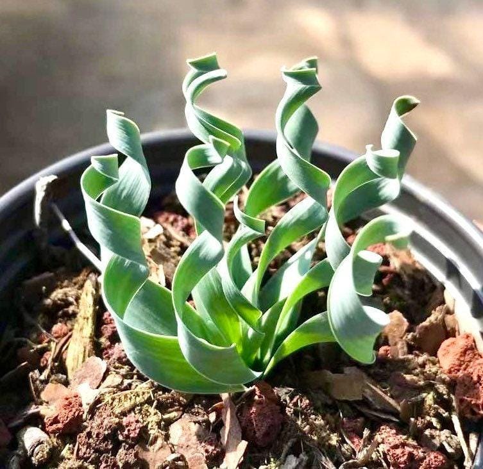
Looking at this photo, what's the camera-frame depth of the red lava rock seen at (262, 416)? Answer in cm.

29.6 cm

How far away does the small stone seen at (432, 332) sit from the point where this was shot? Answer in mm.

323 mm

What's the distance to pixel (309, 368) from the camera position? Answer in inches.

12.5 in

